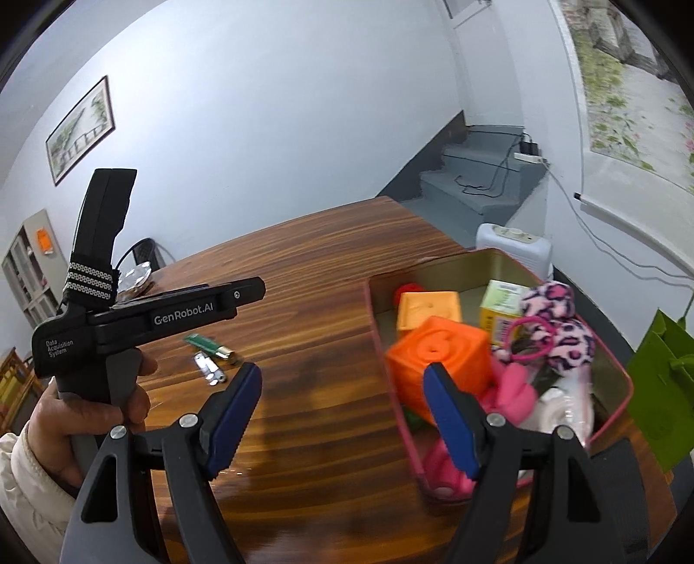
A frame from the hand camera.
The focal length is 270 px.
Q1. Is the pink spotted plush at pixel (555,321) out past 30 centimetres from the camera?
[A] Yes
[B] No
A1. [B] No

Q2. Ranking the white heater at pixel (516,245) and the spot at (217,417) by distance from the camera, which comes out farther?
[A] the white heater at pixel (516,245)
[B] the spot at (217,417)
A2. [A] the white heater at pixel (516,245)

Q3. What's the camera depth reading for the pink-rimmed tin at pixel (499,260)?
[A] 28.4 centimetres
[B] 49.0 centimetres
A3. [A] 28.4 centimetres

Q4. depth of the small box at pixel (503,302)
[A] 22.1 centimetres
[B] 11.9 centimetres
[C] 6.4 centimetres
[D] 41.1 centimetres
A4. [A] 22.1 centimetres

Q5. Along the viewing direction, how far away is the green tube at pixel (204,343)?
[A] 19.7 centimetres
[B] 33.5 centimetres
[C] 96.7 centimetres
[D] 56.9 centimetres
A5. [B] 33.5 centimetres

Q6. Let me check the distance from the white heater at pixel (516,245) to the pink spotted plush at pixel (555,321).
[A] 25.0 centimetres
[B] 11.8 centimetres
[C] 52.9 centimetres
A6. [C] 52.9 centimetres

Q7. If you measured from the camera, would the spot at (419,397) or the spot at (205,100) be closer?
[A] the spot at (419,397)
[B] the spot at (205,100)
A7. [A] the spot at (419,397)

